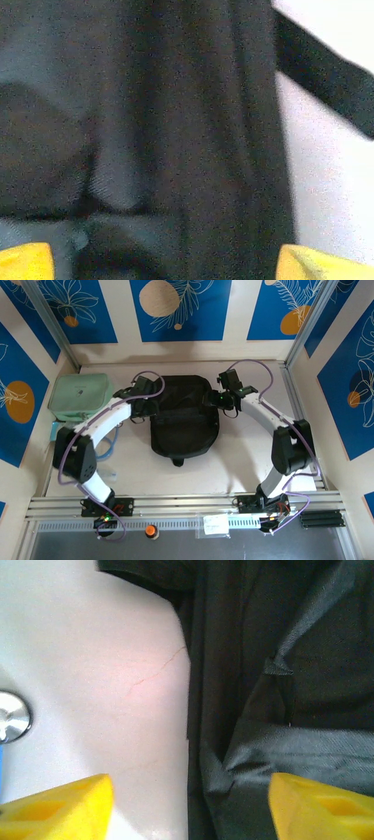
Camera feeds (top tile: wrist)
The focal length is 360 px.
### Is the loose black strap at pixel column 336, row 88 located more distant from the camera compared to the spot at pixel column 143, row 191?
(a) No (b) Yes
b

### Can you measure the spot at pixel column 91, row 245 to the loose black strap at pixel column 336, row 88?
(a) 14.9 cm (b) 4.4 cm (c) 8.1 cm (d) 2.4 cm
a

### Which of the spot at pixel column 31, row 89 and the spot at pixel column 319, row 34 is at the front, depth-wise?
(a) the spot at pixel column 319, row 34 (b) the spot at pixel column 31, row 89
b

